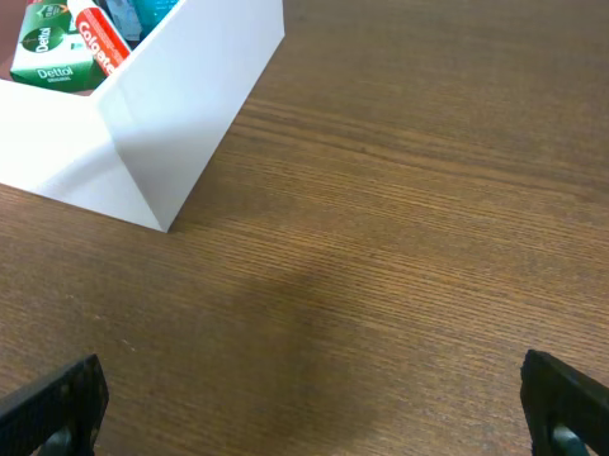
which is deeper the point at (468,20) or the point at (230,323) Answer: The point at (468,20)
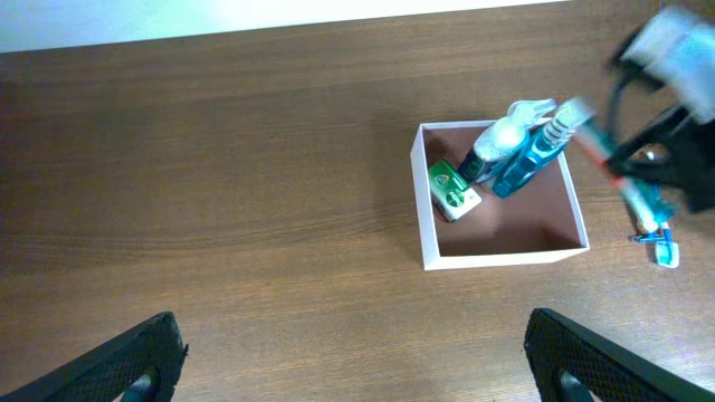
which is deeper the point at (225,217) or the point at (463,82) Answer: The point at (463,82)
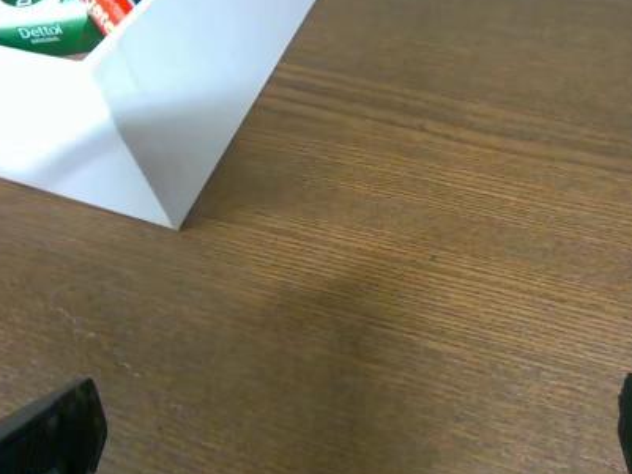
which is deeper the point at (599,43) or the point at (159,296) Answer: The point at (599,43)
